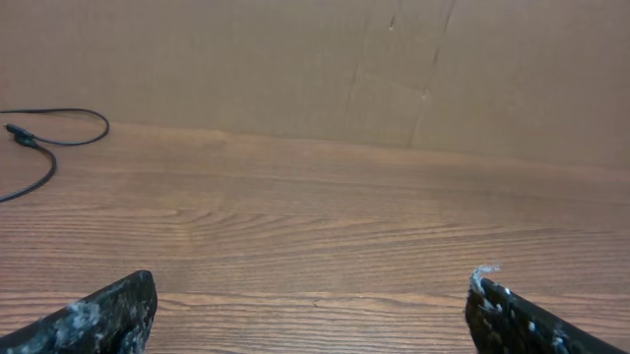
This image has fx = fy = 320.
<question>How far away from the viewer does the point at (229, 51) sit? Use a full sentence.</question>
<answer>The distance from the camera to the point at (229, 51) is 0.538 m.</answer>
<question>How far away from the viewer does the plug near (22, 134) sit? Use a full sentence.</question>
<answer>The distance from the camera to the plug near (22, 134) is 0.458 m.</answer>
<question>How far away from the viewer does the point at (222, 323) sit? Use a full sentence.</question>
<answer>The distance from the camera to the point at (222, 323) is 0.265 m.</answer>
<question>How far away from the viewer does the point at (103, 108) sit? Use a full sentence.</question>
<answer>The distance from the camera to the point at (103, 108) is 0.558 m.</answer>
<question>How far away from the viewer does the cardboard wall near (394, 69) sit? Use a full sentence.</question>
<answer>The distance from the camera to the cardboard wall near (394, 69) is 0.586 m.</answer>
